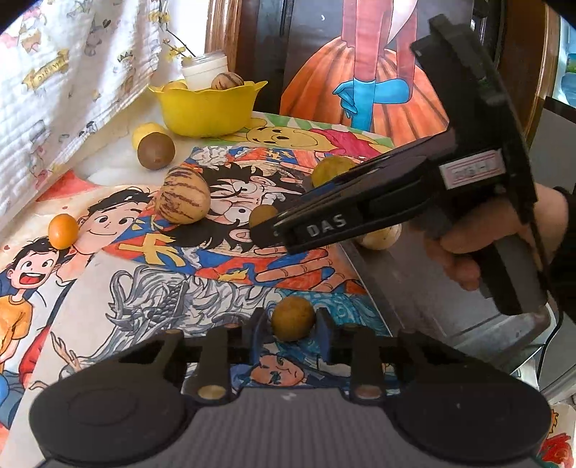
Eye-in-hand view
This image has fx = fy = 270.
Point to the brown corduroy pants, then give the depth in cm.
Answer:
not in the image
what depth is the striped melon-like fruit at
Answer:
21.3 centimeters
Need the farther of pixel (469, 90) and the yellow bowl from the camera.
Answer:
the yellow bowl
